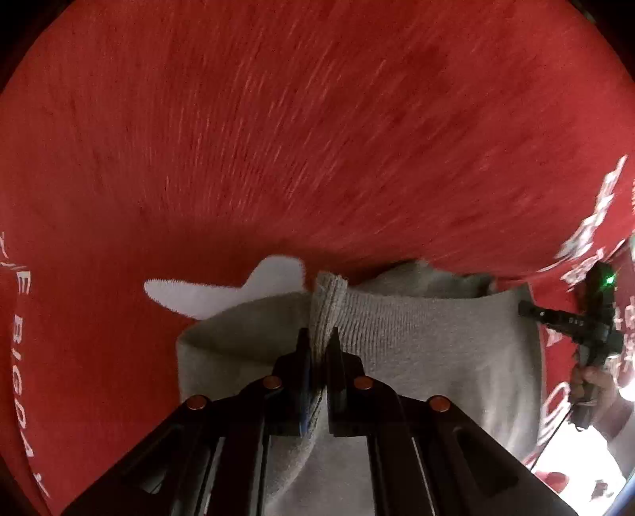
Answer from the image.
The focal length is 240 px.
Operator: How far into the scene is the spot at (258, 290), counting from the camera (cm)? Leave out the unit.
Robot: 15.5
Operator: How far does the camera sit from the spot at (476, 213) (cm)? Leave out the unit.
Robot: 11.6
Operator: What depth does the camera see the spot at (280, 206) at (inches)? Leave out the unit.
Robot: 4.1
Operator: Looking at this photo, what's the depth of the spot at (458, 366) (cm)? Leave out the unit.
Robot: 15.6
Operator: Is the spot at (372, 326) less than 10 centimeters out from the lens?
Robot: No.
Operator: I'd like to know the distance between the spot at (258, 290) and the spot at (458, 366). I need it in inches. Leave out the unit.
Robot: 6.2
